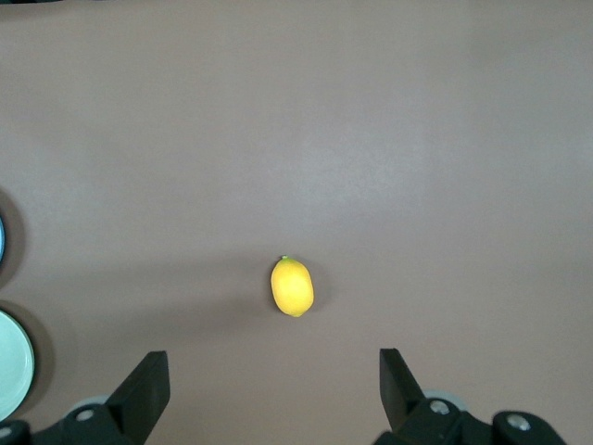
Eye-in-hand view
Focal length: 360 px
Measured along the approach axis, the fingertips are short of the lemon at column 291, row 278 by 358 mm.
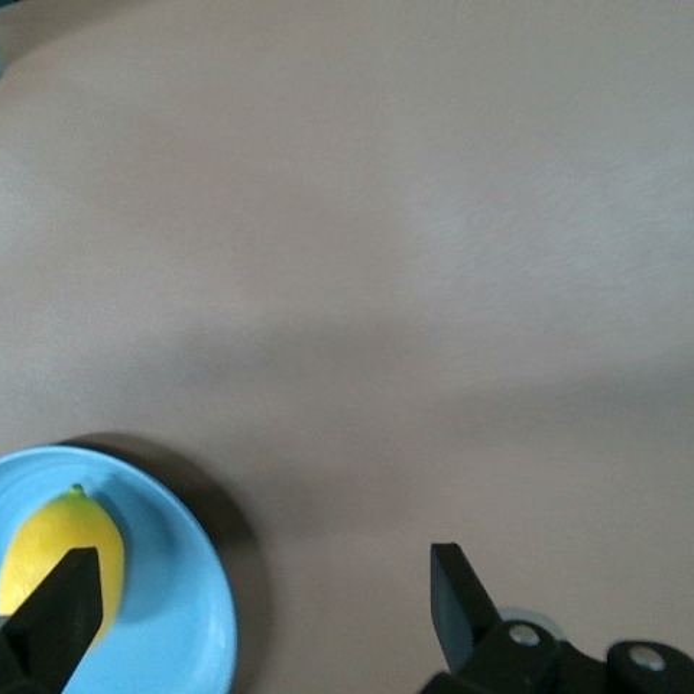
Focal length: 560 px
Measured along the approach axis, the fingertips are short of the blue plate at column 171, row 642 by 133 mm.
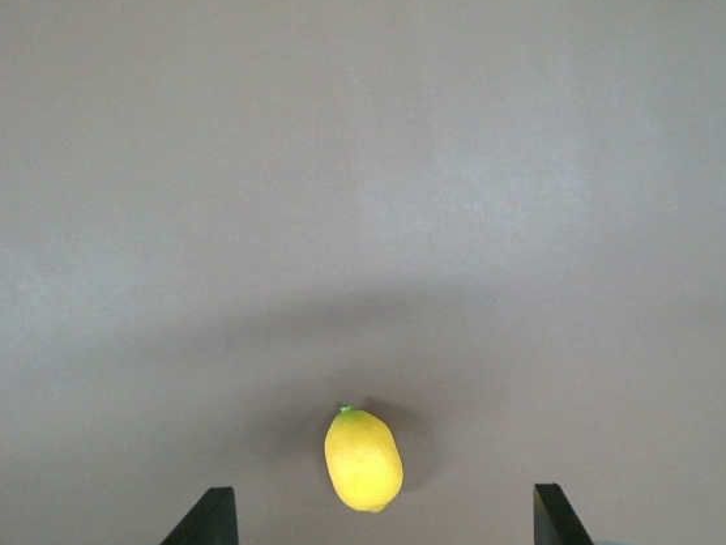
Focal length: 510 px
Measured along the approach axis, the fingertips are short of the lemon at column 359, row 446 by 243 mm.
